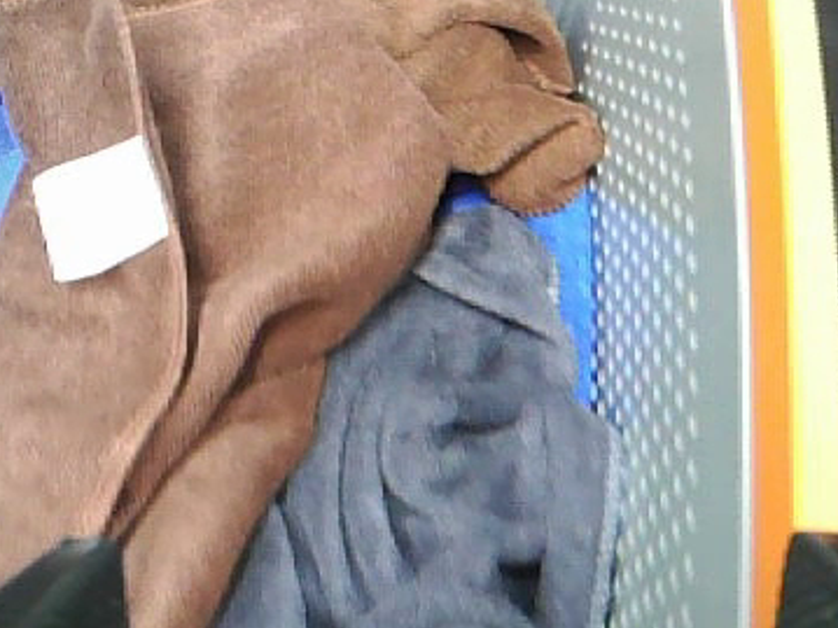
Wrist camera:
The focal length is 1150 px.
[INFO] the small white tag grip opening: 3 cm.
